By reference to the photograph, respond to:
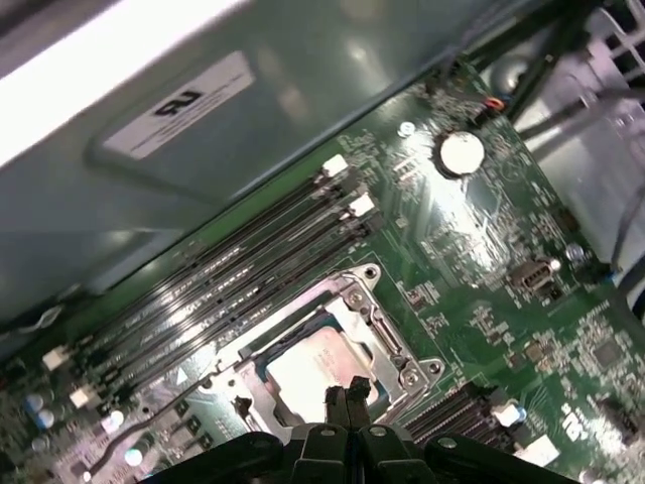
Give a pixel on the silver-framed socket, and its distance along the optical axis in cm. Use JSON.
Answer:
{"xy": [375, 324], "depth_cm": 18.8}

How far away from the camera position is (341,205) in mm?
183

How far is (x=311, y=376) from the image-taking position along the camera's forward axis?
18.5cm

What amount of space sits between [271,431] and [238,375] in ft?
0.10

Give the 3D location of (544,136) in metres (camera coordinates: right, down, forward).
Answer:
(0.117, -0.058, 0.207)

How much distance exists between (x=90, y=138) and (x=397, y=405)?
17.1 cm

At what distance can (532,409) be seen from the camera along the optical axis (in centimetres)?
19.6

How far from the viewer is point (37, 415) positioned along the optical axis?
188 millimetres

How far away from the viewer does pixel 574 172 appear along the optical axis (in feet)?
0.68

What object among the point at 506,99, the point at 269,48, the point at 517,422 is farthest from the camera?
the point at 506,99

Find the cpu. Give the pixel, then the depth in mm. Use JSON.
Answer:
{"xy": [303, 368], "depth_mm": 184}

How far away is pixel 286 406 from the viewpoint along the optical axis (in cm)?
18.5

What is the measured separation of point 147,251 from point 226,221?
39 mm

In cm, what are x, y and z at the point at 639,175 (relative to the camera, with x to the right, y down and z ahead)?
(16.7, -3.8, 20.7)

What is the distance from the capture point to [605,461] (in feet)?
0.65

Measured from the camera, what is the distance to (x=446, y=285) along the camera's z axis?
0.634 ft

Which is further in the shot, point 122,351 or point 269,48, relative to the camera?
point 122,351

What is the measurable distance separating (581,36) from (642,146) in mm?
65
